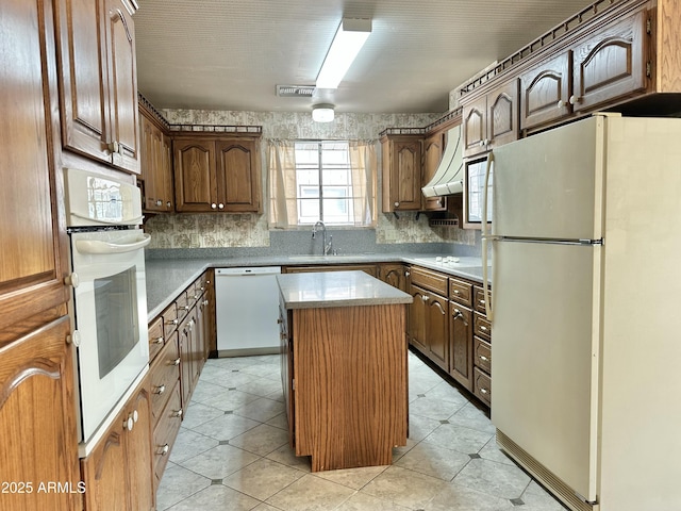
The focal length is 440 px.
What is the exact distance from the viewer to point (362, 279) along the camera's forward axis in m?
3.04

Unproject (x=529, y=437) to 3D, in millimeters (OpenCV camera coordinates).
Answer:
(954, 917, 2223)

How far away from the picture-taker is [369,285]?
2725 mm

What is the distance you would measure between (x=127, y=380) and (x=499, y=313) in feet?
6.25

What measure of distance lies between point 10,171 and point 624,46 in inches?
88.3

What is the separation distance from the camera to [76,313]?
1058mm

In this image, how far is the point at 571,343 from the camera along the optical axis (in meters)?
1.92

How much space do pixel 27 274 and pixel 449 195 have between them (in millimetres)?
3790

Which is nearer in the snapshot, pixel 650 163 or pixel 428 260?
pixel 650 163

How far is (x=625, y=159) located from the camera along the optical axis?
1.75 metres

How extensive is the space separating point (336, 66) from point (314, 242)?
7.29ft

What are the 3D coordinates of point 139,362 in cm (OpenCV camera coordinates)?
(-72, 38, 158)

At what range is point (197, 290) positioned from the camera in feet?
12.0

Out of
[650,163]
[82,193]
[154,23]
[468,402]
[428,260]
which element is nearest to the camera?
[82,193]

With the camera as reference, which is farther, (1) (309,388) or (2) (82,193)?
(1) (309,388)

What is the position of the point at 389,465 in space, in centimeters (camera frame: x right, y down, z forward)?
(27, 114, 239)

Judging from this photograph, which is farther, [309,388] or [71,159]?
[309,388]

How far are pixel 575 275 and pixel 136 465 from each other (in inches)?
73.8

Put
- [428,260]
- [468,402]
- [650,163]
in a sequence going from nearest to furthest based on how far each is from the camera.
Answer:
[650,163]
[468,402]
[428,260]

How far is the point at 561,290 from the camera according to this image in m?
1.97

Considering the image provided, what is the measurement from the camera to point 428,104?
191 inches

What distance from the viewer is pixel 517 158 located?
2240 millimetres

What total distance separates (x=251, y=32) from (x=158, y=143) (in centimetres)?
159
